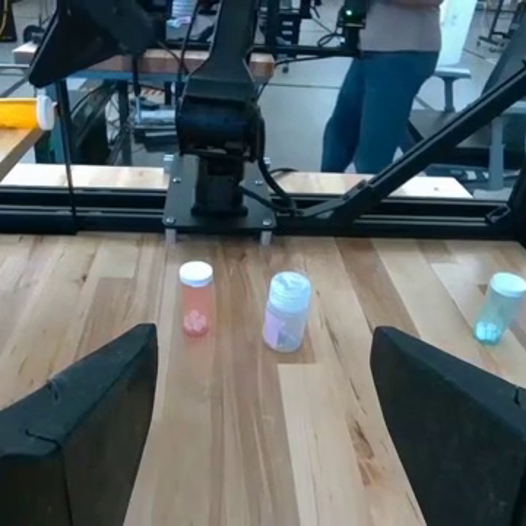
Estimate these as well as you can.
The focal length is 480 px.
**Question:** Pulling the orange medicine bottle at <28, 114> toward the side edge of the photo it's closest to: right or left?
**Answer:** left

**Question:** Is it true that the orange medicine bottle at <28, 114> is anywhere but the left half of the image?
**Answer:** no

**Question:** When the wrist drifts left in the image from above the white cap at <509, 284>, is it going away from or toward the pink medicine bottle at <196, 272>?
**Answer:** toward

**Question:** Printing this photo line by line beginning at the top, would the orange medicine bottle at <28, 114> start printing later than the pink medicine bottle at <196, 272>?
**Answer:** no

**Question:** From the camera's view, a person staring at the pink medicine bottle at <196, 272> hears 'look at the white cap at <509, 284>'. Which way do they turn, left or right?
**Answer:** right

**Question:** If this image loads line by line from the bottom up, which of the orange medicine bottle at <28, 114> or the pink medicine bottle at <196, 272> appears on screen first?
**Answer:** the pink medicine bottle

